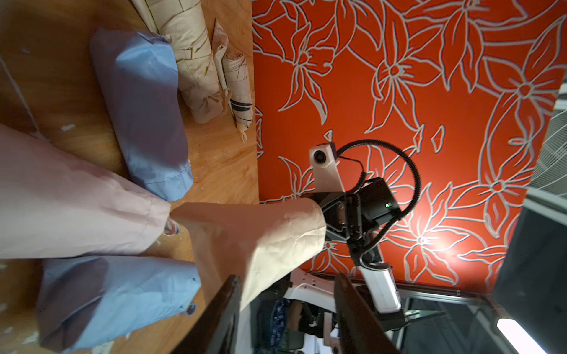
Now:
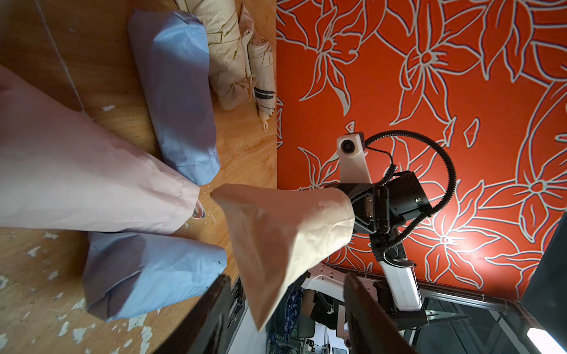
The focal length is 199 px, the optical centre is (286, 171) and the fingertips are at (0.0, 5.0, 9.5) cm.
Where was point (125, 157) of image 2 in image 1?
[84, 178]
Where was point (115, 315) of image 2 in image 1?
[72, 346]
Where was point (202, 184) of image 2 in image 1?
[173, 200]
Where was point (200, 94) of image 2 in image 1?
[168, 112]
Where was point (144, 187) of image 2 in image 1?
[106, 208]
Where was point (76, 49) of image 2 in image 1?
[31, 70]
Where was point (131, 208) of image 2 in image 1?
[91, 231]
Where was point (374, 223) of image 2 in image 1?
[346, 230]
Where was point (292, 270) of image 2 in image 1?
[252, 284]
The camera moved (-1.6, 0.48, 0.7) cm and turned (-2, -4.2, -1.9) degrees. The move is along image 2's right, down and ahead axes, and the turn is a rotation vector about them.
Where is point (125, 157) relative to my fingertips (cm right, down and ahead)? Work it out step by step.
Match in image 1: (84, 178)
Lens distortion: small
Corrected for the turn = (84, 178) rotated by (2, 4.2, 1.9) degrees = (112, 165)
Shift in x = 112 - 125 = -13 px
Pixels from centre = 112 - 286 = -174 px
Depth = (focal length * move right - pixels from centre * move ahead) / shift = (199 * (-1.6) - (-174) * 0.7) / (-13) = (-318.4 - (-121.8)) / (-13) = -196.6 / (-13) = 15.1 cm
Right of the camera = (x - centre x) * depth / focal length = (125 - 286) * 15.1 / 199 = -12.2 cm
Down from the camera = (y - centre y) * depth / focal length = (157 - 171) * 15.1 / 199 = -1.1 cm
Offset = (right, down, depth) - fingertips = (-12.2, -1.1, 15.1) - (0.0, 5.0, 9.5) = (-12.2, -6.1, 5.6) cm
If I closed now, would that point be between the fingertips? no
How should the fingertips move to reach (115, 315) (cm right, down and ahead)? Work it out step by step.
Match in image 1: (72, 346)
Lens distortion: small
Corrected for the turn = (72, 346) rotated by (2, 4.2, 1.9) degrees = (101, 316)
Shift in x = 101 - 115 = -14 px
Pixels from centre = 101 - 286 = -185 px
Depth = (focal length * move right - pixels from centre * move ahead) / shift = (199 * (-1.6) - (-185) * 0.7) / (-14) = (-318.4 - (-129.5)) / (-14) = -188.9 / (-14) = 13.5 cm
Right of the camera ≈ -11.7 cm
Down from the camera ≈ 9.2 cm
Offset = (right, down, depth) - fingertips = (-11.7, 9.2, 13.5) - (0.0, 5.0, 9.5) = (-11.7, 4.2, 4.0) cm
If I closed now, would that point be between the fingertips? no
